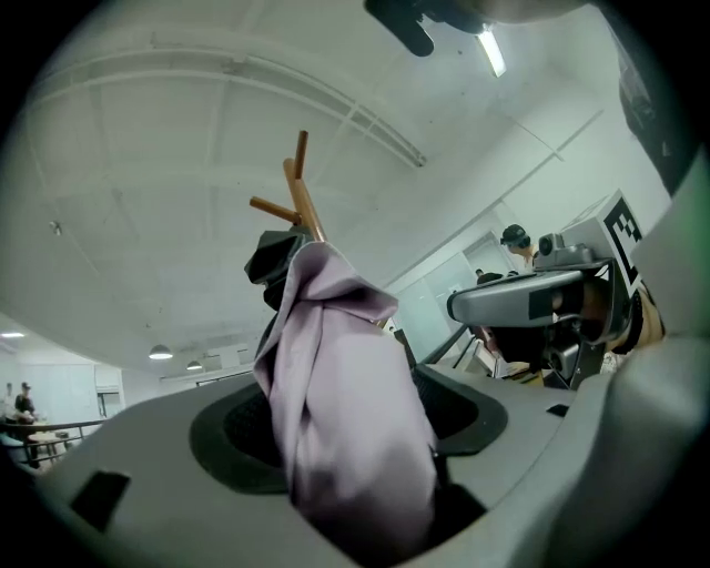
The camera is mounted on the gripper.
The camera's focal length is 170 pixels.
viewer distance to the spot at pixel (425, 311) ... 4346 millimeters
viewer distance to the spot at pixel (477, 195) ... 1914 millimeters
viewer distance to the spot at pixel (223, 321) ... 4343 millimeters
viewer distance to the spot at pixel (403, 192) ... 2732 millimeters
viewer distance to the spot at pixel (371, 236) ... 3340 millimeters
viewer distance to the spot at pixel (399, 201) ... 2802 millimeters
